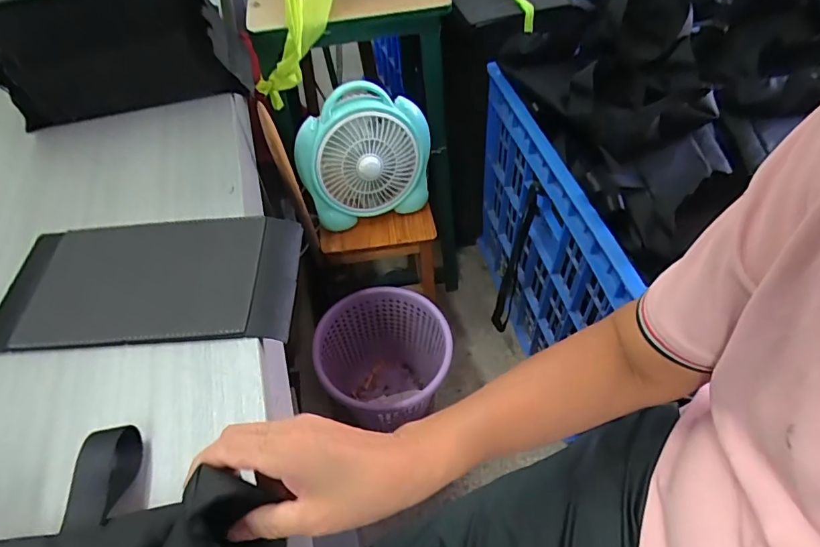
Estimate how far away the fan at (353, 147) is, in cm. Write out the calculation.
Endpoints: (352, 80), (352, 227)
Real size ≈ 27.2 cm
Apparent size = 227 - 80 = 147 px
Focal length ≈ 480 px
Depth = focal length * real size / apparent size = 480 * 27.2 / 147 = 88.8 cm
